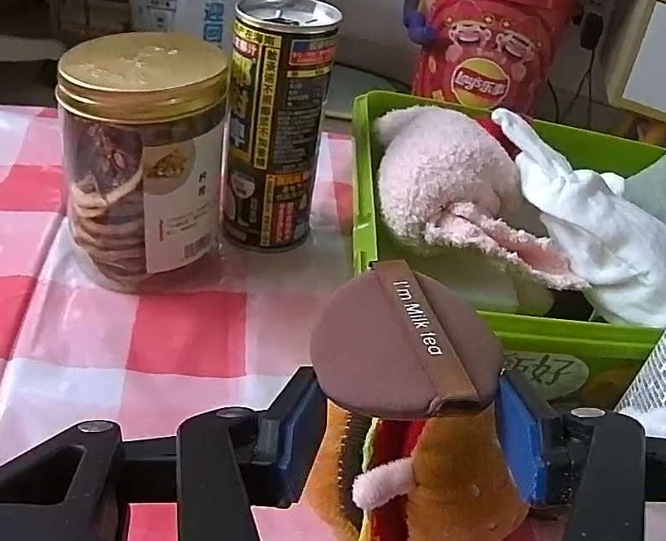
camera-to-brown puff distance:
0.138 m
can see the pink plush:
Yes
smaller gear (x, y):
No smaller gear in view
